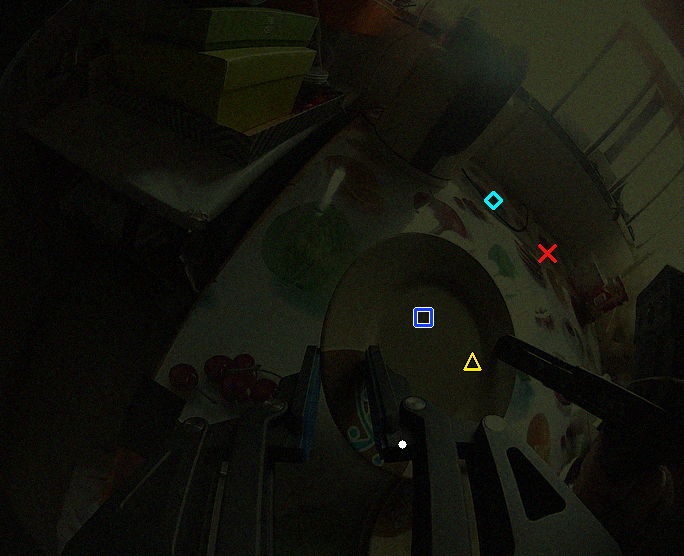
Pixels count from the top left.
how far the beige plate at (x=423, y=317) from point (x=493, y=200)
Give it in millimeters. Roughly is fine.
~408 mm
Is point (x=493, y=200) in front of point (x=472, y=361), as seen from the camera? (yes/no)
No
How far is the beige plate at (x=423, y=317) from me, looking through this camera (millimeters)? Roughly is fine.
~153 mm
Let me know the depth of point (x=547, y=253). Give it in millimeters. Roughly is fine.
~444 mm
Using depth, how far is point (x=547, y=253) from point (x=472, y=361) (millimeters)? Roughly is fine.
~486 mm
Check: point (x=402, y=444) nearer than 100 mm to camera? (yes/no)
Yes
